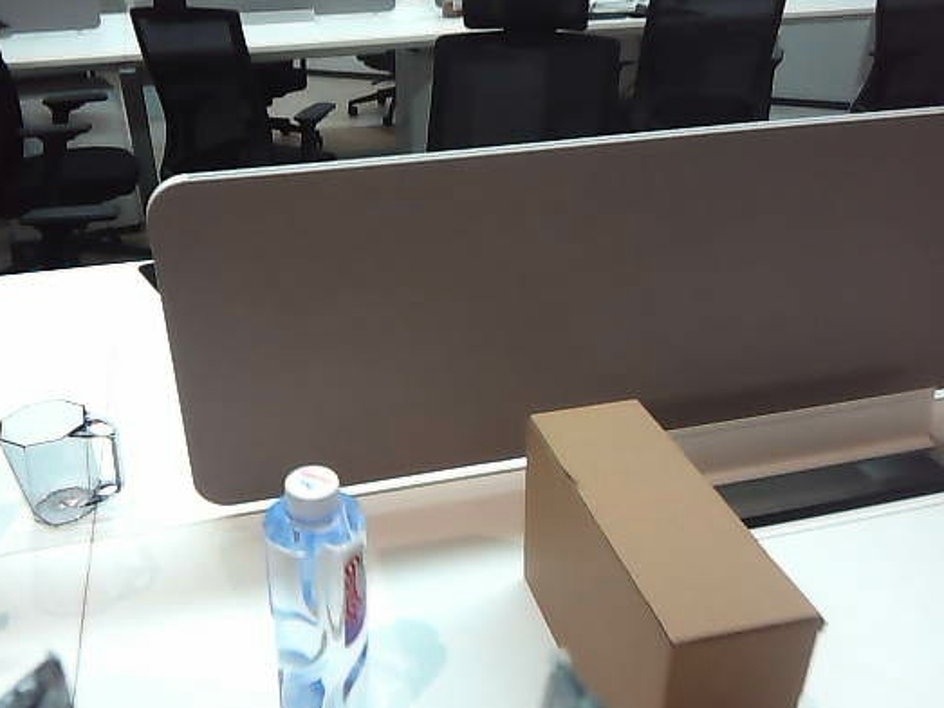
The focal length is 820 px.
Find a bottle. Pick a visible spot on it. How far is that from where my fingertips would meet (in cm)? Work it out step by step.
Where the fingertips would meet: at (301, 690), depth ~ 9.5 cm
Bottle: at (316, 530), depth ~ 47.8 cm
Ahead = object depth - fingertip depth = 47.8 - 9.5 = 38.3 cm
Right of the fingertips ~ -2.9 cm
Down from the fingertips ~ 6.0 cm
Distance = sqrt(ahead**2 + right**2 + down**2) = sqrt(38.3**2 + (-2.9)**2 + 6.0**2) = 38.9 cm
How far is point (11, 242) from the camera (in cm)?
295.8
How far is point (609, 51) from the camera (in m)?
2.017
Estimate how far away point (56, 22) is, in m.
3.793
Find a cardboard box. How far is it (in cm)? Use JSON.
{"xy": [677, 620], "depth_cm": 45.7}
